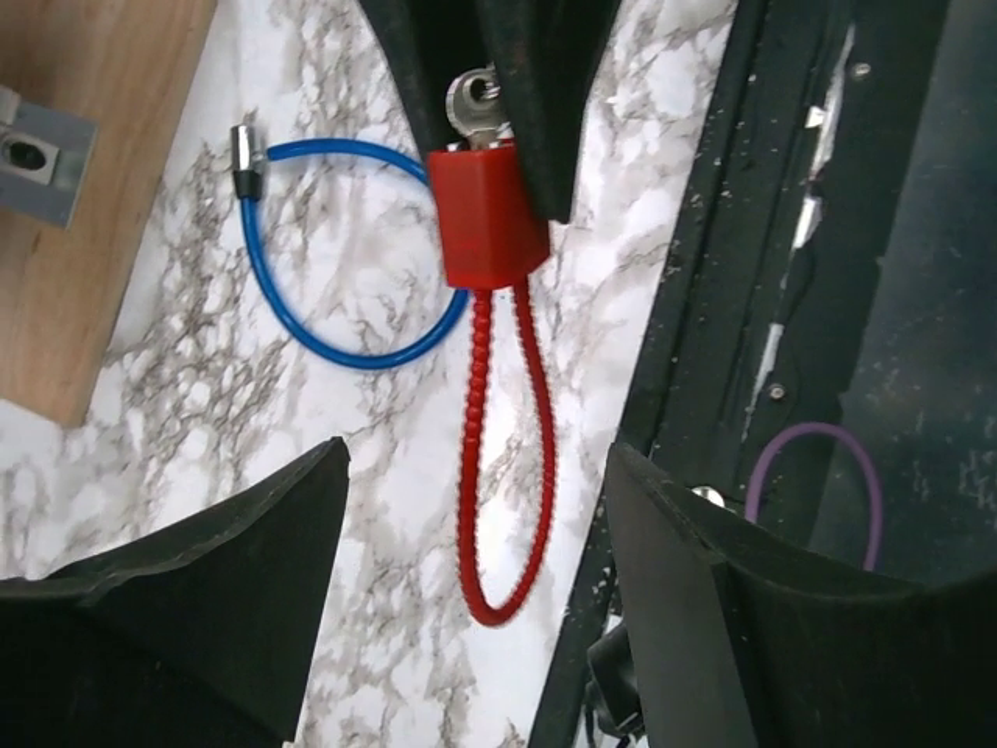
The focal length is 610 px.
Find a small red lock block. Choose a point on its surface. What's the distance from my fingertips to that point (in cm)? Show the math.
Where the fingertips would meet: at (476, 458), depth ≈ 14.9 cm
Small red lock block: at (493, 237), depth ≈ 13.4 cm
Ahead = object depth - fingertip depth = 13.4 - 14.9 = -1.5 cm
Right of the fingertips ≈ 0.4 cm
Down from the fingertips ≈ -5.0 cm
Total distance = √(ahead² + right² + down²) = √((-1.5)² + 0.4² + (-5.0)²) = 5.2 cm
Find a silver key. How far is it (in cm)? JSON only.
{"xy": [475, 116], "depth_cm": 13.6}
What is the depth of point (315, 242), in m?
0.522
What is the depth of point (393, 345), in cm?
50.8
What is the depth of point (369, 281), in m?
0.513
